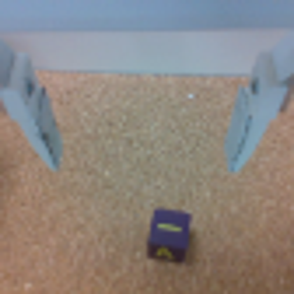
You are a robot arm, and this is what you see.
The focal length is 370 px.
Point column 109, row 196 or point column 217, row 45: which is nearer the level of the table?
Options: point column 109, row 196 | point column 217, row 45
point column 109, row 196

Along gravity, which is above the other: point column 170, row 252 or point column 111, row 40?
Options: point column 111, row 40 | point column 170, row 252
point column 111, row 40

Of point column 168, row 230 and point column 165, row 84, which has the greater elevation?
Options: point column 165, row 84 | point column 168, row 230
point column 168, row 230

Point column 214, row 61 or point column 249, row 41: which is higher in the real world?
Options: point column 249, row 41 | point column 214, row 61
point column 249, row 41

